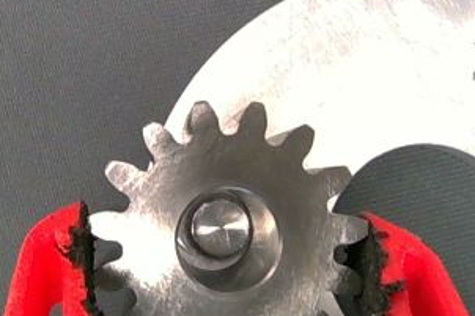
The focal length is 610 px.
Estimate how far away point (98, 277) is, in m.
0.09
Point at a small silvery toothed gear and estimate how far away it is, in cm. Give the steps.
Location: (228, 233)
Edges: (109, 286), (327, 209)
Span in the image = √((327 - 109)² + (286 - 209)²) = 231 px
True span ≈ 3.4 cm
Distance from the camera = focal length × true span / span in the image = 610 × 3.4 / 231 = 9.0 cm
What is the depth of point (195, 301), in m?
0.09
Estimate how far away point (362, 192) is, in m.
0.15
